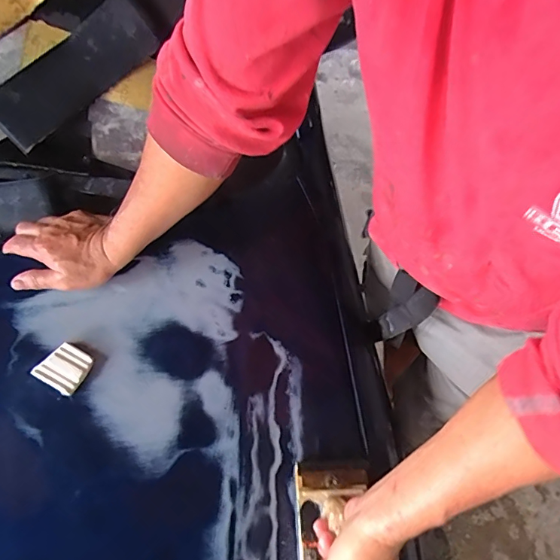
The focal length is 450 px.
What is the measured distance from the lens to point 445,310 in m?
0.589

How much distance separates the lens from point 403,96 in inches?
11.39

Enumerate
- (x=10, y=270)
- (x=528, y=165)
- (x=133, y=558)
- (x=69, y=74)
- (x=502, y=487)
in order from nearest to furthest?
(x=528, y=165) → (x=502, y=487) → (x=133, y=558) → (x=10, y=270) → (x=69, y=74)

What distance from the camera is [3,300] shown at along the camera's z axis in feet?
1.693

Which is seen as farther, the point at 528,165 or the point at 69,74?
the point at 69,74

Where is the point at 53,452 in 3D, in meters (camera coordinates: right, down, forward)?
(-0.254, 0.195, 0.469)

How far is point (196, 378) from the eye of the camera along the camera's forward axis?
0.527 metres

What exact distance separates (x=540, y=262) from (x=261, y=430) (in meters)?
0.339

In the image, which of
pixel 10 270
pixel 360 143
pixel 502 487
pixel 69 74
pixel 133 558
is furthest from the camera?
pixel 360 143

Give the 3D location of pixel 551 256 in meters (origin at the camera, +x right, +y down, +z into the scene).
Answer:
(0.190, -0.015, 0.338)

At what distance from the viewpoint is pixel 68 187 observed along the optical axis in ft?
1.862

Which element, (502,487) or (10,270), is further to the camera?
(10,270)

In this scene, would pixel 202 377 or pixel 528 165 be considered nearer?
pixel 528 165

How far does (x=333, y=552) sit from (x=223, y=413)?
18.4 cm

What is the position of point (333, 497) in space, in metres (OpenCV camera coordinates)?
(0.059, 0.247, 0.501)

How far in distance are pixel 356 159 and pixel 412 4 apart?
2.432 m

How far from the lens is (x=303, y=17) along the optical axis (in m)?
0.305

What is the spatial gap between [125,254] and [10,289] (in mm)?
155

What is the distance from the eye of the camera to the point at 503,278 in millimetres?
375

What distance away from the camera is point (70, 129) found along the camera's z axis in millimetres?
588

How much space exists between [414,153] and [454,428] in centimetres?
23.4

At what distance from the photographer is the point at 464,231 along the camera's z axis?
34.8cm

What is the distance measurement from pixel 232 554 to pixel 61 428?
0.779 feet
